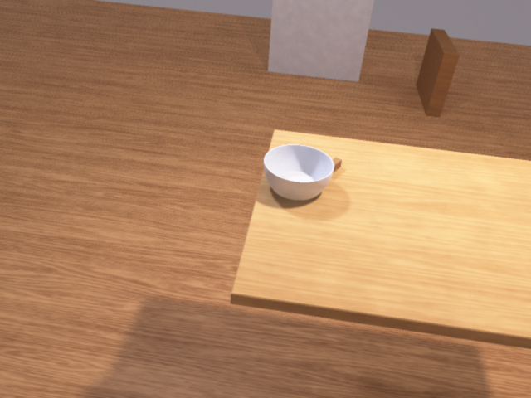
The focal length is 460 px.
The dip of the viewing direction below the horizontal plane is 36°.
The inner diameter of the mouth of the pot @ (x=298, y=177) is 6 inches.
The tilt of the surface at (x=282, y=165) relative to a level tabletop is 63°.
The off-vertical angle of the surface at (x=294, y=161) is 22°.
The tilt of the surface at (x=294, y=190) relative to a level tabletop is 77°.
